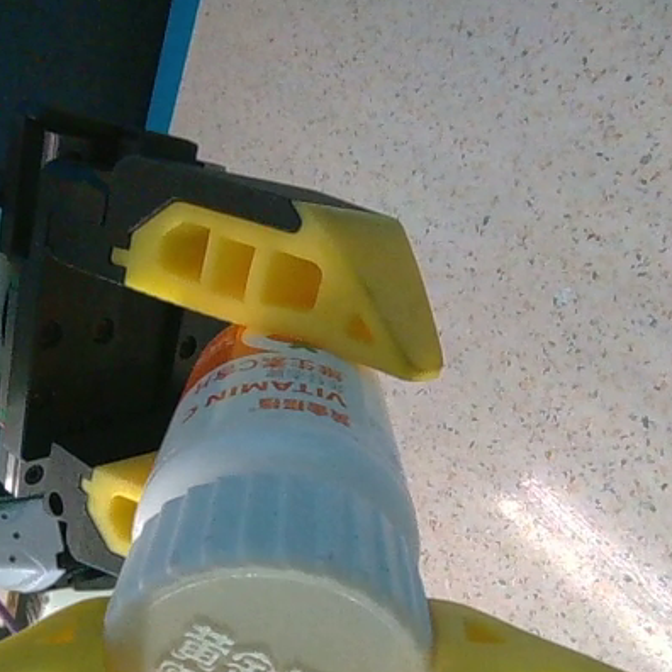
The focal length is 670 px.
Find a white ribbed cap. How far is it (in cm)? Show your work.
Position in the image: (268, 630)
Edges: (107, 631), (430, 631)
Apparent size = 430 - 107 = 323 px
True size ≈ 3.7 cm
Depth = focal length * true size / apparent size = 670 * 3.7 / 323 = 7.7 cm
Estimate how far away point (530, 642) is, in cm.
7.7
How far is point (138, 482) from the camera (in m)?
0.148
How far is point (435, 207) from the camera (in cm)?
39.3
